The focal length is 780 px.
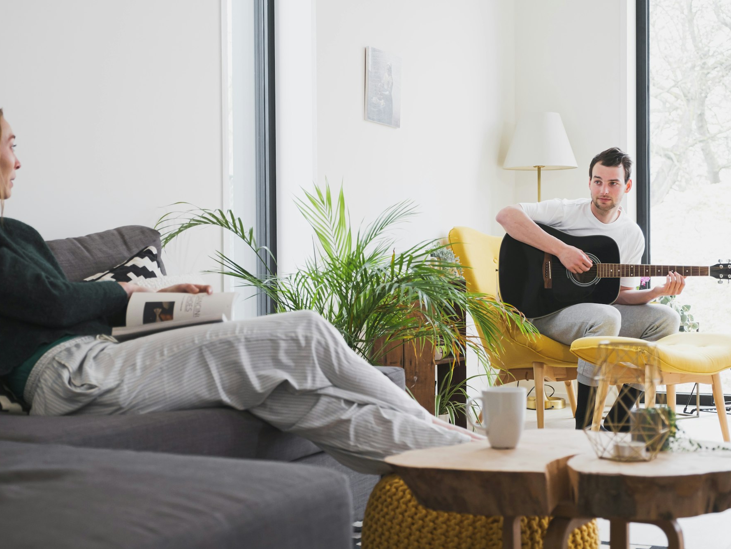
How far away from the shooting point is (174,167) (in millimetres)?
2590

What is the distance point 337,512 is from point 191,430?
0.56m

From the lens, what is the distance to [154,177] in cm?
252

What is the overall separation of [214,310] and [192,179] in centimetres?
103

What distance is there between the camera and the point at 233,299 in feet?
5.80

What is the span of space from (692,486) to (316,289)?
1494 mm

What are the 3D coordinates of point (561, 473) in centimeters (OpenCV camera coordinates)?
(31, 31, 122)

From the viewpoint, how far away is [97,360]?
1.60m

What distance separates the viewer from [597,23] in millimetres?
4620

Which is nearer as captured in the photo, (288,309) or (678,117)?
(288,309)

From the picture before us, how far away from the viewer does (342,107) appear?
3.30 metres

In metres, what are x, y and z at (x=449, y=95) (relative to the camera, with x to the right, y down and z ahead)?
(0.44, -0.94, 4.12)

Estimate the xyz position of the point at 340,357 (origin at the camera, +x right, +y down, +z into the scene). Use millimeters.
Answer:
(-51, 167, 1587)

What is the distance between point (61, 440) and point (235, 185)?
1936 millimetres

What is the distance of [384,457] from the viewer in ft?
5.07

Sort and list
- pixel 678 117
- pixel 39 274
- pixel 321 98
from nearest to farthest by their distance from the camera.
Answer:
pixel 39 274 < pixel 321 98 < pixel 678 117

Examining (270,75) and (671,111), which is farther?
(671,111)

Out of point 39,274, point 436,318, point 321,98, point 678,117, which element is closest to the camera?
point 39,274

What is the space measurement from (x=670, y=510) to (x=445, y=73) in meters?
3.28

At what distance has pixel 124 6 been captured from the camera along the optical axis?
2.42 metres

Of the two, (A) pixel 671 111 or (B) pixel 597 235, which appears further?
(A) pixel 671 111

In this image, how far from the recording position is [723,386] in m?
4.37

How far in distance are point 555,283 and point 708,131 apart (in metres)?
1.84
